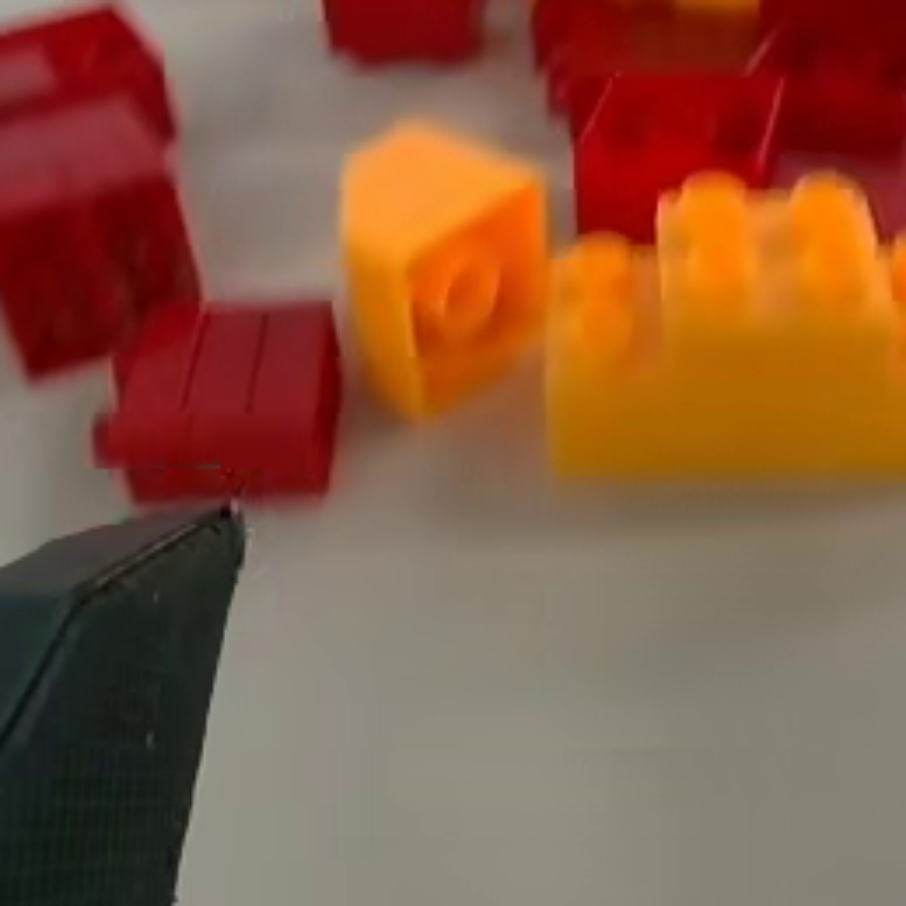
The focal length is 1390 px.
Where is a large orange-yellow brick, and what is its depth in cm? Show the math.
Position in the image: (446, 232)
Opposite edges: (436, 128), (455, 401)
Size in pixels = √((455 − 436)² + (401 − 128)²) = 274 px
Real size ≈ 4.1 cm
Distance = focal length × real size / size in pixels = 1390 × 4.1 / 274 = 20.8 cm
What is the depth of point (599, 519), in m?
0.19
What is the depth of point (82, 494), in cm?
19.5
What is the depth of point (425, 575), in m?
0.18
